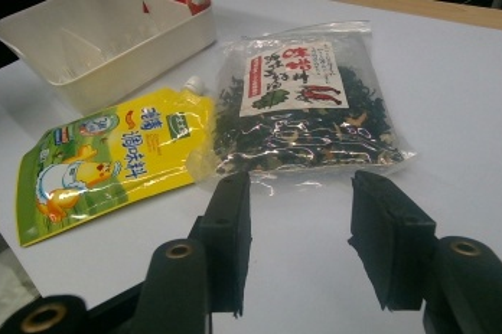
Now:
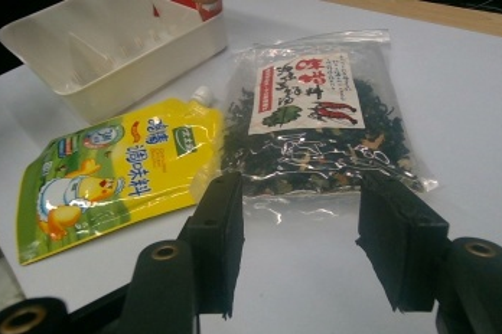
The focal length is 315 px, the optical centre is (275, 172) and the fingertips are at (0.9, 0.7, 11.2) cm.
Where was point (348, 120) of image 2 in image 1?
[333, 101]
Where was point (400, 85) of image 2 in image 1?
[381, 70]
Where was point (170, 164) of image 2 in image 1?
[165, 148]
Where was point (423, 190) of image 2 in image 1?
[403, 160]
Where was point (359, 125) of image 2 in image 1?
[343, 105]
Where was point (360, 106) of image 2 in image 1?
[344, 89]
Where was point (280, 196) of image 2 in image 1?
[271, 171]
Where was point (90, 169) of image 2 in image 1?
[87, 154]
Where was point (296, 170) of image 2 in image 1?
[285, 147]
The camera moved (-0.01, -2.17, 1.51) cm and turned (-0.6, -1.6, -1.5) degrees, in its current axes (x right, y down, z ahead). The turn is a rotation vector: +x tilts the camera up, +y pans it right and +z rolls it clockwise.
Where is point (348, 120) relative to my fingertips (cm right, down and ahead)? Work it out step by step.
In image 1: (333, 101)
Lens distortion: small
With the camera's turn undone = (333, 101) rotated by (0.6, 1.6, 1.5) degrees = (344, 99)
Parallax in y = 99 - 120 = -21 px
Pixels from centre = 99 - 172 = -73 px
Depth = (focal length · move down - pixels from centre · move ahead) / parallax = (315 · (-2.17) - (-73) · 1.51) / (-21) = (-683.55 - (-110.23)) / (-21) = -573.32 / (-21) = 27.3 cm
Right of the camera = (x - centre x) · depth / focal length = (348 - 275) · 27.3 / 315 = 6.3 cm
Down from the camera = (y - centre y) · depth / focal length = (120 - 172) · 27.3 / 315 = -4.5 cm
Offset = (right, down, depth) - fingertips = (6.3, -4.5, 27.3) - (0.9, 0.7, 11.2) = (5.4, -5.2, 16.1) cm
Would closing now pinch that exact spot? no
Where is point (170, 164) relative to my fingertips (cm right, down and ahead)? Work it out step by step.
In image 1: (165, 148)
Lens distortion: small
With the camera's turn undone = (165, 148) rotated by (0.6, 1.6, 1.5) degrees = (175, 142)
Parallax in y = 142 - 164 = -22 px
Pixels from centre = 142 - 172 = -30 px
Depth = (focal length · move down - pixels from centre · move ahead) / parallax = (315 · (-2.17) - (-30) · 1.51) / (-22) = (-683.55 - (-45.3)) / (-22) = -638.25 / (-22) = 29.0 cm
Right of the camera = (x - centre x) · depth / focal length = (170 - 275) · 29.0 / 315 = -9.7 cm
Down from the camera = (y - centre y) · depth / focal length = (164 - 172) · 29.0 / 315 = -0.7 cm
Offset = (right, down, depth) - fingertips = (-9.7, -0.7, 29.0) - (0.9, 0.7, 11.2) = (-10.6, -1.4, 17.8) cm
Would closing now pinch that exact spot? no
